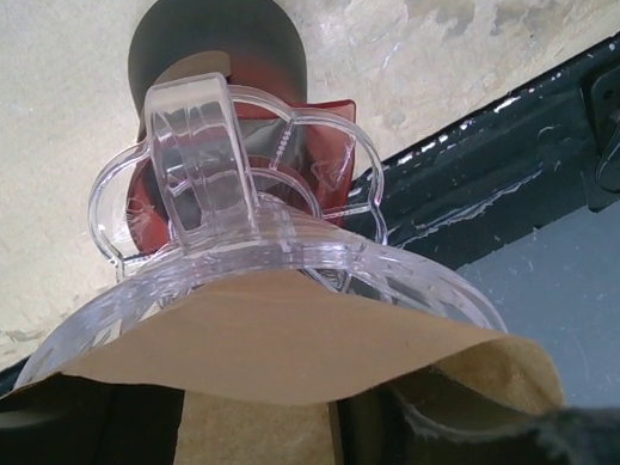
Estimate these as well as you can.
How far from the camera would you say point (257, 332) is?
0.086 metres.

Find the depth of point (583, 68).
0.310 metres.

Estimate how far from the lens point (558, 231) is.
0.387 metres.

